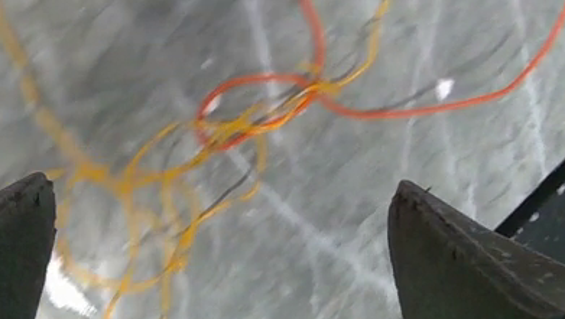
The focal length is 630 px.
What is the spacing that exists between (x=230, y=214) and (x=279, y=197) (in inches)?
0.85

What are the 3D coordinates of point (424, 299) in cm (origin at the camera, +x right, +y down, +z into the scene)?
(2.6, 2.6, 12.0)

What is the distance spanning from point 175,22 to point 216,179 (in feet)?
0.205

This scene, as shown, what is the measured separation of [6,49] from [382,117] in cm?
15.1

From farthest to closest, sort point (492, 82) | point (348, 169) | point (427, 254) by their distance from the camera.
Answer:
point (492, 82) > point (348, 169) > point (427, 254)

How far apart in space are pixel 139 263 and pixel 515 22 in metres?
0.197

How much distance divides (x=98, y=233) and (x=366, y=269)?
0.381 ft

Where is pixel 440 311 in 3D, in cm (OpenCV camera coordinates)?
(2.7, 2.6, 11.1)

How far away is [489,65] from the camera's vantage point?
28.6cm

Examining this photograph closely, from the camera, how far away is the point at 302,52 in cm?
24.9

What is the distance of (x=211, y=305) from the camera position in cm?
25.2

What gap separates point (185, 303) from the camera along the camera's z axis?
247 millimetres

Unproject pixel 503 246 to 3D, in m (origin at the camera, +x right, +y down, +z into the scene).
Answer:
(0.036, 0.014, 0.105)

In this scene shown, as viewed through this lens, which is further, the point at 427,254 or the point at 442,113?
the point at 442,113

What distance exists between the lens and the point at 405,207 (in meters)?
0.133

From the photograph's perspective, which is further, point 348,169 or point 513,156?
point 513,156

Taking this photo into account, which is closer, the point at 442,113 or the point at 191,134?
the point at 191,134

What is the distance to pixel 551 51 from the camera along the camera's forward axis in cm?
29.9

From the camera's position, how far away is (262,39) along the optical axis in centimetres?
24.2

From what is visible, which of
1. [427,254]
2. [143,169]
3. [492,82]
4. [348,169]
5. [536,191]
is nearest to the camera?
[427,254]

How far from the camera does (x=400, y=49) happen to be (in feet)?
0.875

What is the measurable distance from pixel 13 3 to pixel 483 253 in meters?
0.175

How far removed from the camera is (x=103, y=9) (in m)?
0.217
